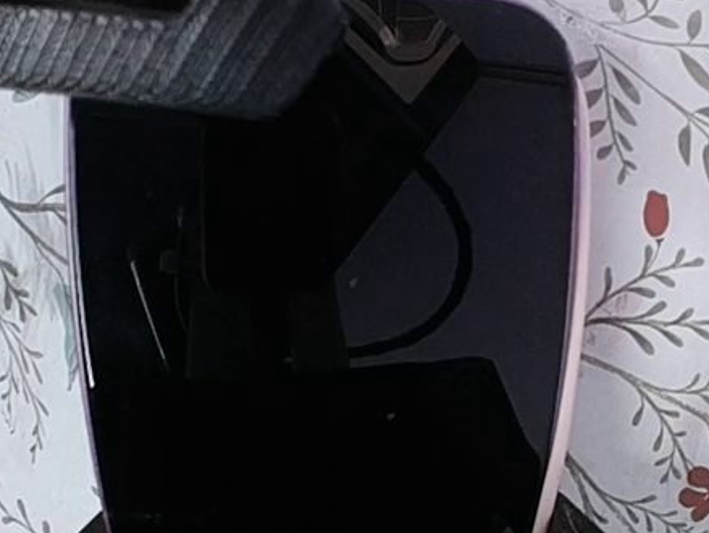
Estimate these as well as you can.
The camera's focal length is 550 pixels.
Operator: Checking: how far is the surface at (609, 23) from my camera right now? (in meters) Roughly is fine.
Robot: ~0.11 meters.
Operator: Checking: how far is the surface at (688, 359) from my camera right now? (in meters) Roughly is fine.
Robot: ~0.10 meters.
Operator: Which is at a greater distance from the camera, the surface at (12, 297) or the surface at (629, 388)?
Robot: The surface at (12, 297).
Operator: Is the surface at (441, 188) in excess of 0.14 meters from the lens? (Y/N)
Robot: N.
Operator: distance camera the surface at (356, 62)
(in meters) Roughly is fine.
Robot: ~0.07 meters.
